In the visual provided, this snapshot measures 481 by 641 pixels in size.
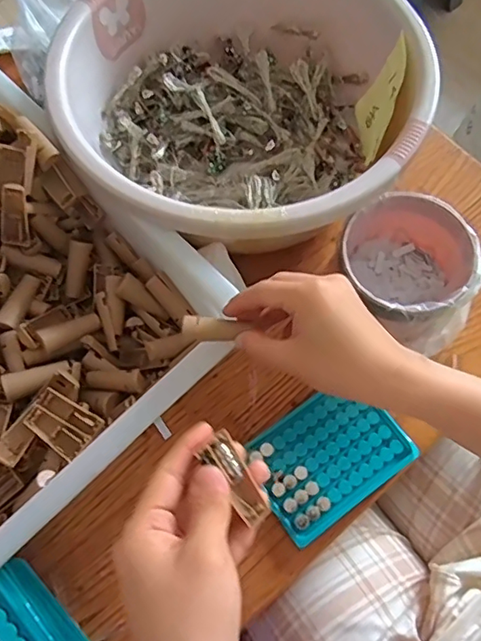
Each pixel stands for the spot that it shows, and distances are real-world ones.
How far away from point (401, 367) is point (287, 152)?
0.994ft

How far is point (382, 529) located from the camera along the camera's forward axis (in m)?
0.50

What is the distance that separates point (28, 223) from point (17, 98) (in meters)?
0.12

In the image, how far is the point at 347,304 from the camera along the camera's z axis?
0.33 metres

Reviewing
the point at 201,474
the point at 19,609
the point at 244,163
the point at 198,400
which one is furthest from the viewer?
the point at 244,163

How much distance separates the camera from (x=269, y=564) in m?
0.44

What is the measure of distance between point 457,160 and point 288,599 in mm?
470

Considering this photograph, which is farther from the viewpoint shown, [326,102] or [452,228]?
[326,102]

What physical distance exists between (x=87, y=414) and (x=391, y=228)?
33.2 cm

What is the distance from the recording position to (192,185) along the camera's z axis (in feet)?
1.79

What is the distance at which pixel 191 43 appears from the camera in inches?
23.22

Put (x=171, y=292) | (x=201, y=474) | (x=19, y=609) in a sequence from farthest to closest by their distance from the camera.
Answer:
(x=171, y=292) → (x=19, y=609) → (x=201, y=474)

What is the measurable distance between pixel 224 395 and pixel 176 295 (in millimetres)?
112

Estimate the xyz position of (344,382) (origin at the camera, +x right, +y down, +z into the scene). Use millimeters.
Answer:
(64, 38, 327)

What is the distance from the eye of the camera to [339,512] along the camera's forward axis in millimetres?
446

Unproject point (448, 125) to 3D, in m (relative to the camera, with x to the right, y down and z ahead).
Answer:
(0.507, -0.477, 1.281)

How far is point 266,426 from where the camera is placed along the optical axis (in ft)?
1.58

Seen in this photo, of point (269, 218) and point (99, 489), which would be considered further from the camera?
point (99, 489)

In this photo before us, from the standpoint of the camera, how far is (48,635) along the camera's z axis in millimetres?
357

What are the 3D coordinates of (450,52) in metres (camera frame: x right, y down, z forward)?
(0.535, -0.684, 1.338)

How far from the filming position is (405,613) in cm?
43.5

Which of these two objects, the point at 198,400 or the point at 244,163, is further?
the point at 244,163

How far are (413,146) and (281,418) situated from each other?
0.833ft
